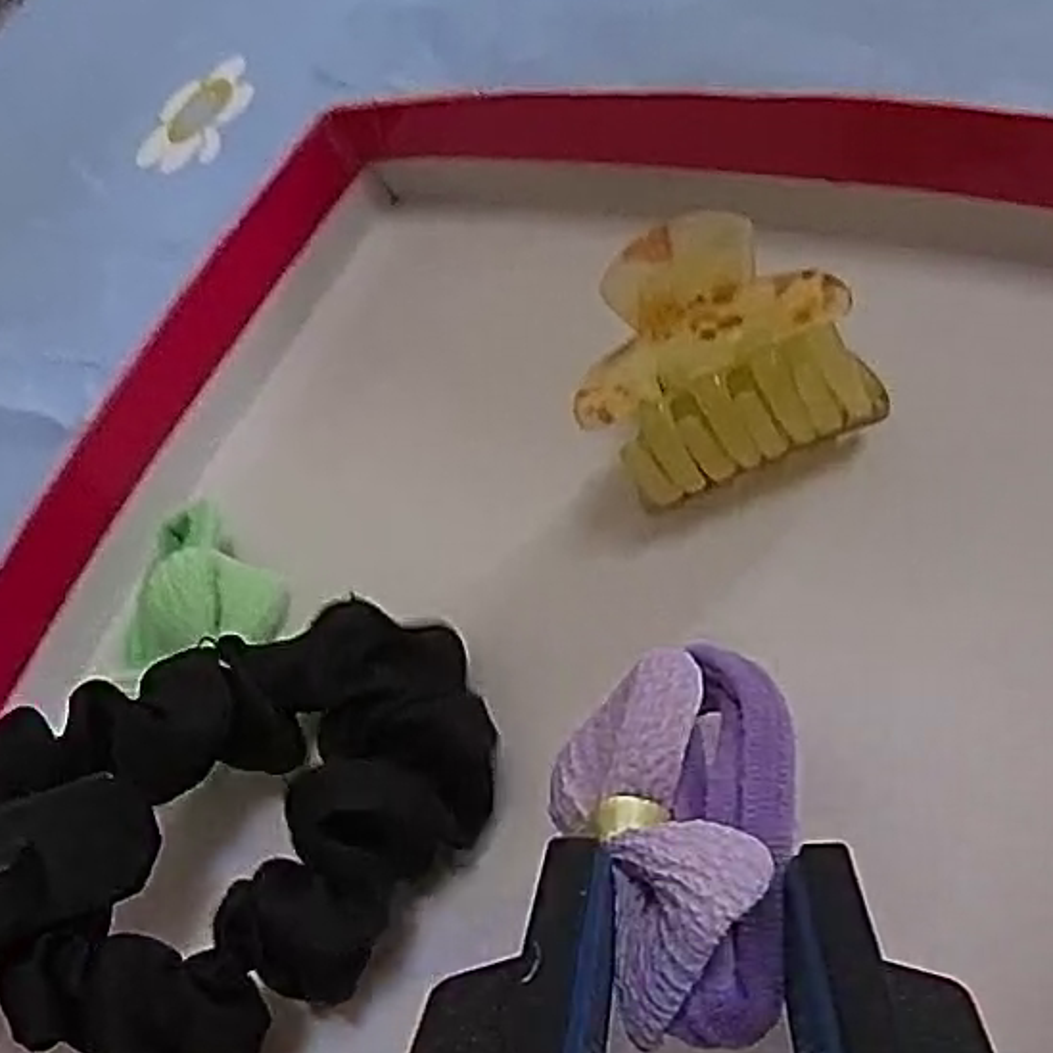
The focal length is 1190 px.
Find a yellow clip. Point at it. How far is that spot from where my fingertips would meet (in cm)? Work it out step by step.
Where the fingertips would meet: at (684, 897), depth ≈ 12.9 cm
Yellow clip: at (739, 367), depth ≈ 16.0 cm
Forward = object depth − fingertip depth = 16.0 − 12.9 = 3.1 cm
Right of the fingertips ≈ 0.8 cm
Down from the fingertips ≈ -6.4 cm
Straight-line distance = √(forward² + right² + down²) = √(3.1² + 0.8² + (-6.4)²) = 7.2 cm
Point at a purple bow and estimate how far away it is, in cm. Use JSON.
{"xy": [697, 729], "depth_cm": 14.1}
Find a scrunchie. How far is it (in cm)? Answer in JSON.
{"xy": [397, 791], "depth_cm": 15.6}
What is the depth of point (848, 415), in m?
0.17
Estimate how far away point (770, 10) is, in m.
0.23
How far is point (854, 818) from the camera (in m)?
0.15
